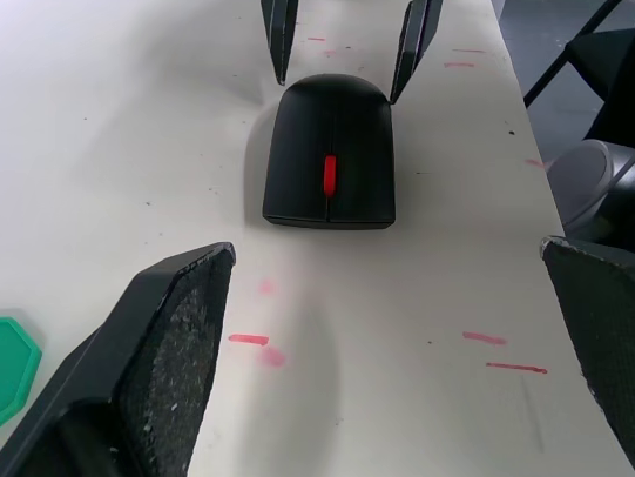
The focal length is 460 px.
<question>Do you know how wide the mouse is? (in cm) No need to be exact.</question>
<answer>6</answer>
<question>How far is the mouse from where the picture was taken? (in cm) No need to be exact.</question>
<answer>21</answer>
